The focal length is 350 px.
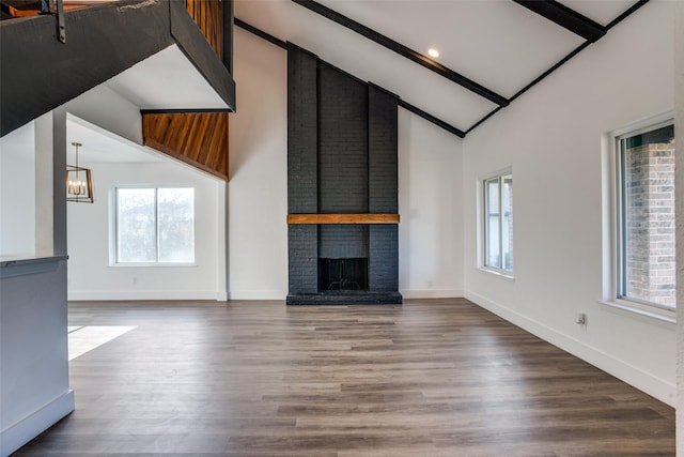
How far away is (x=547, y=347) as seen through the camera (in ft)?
11.4

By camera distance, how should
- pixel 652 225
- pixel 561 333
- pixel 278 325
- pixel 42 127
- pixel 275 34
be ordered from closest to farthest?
pixel 42 127
pixel 652 225
pixel 561 333
pixel 278 325
pixel 275 34

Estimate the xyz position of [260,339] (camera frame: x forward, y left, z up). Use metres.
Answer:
(3.80, 0.90, -1.22)

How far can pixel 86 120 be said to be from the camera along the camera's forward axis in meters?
2.59

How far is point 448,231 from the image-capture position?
6.09 m

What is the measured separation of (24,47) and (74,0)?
4.49 feet

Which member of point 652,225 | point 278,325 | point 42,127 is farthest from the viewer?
point 278,325

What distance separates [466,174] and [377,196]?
158cm

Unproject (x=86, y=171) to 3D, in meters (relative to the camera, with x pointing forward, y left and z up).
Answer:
(4.46, 3.30, 0.73)

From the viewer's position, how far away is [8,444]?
1896 mm

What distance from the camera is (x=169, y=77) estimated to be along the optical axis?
258 centimetres

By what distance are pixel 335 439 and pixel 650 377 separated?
2.29 meters

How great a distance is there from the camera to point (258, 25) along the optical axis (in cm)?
563

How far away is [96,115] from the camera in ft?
8.87

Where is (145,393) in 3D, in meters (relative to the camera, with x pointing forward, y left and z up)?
(2.58, 1.46, -1.23)

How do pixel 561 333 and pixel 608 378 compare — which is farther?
pixel 561 333

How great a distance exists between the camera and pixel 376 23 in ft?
14.0

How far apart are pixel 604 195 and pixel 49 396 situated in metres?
4.31

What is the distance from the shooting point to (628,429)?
6.82ft

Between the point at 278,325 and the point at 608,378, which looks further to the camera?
the point at 278,325

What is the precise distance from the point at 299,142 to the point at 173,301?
11.3 ft

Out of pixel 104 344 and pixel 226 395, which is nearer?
pixel 226 395

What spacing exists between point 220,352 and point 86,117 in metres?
2.33
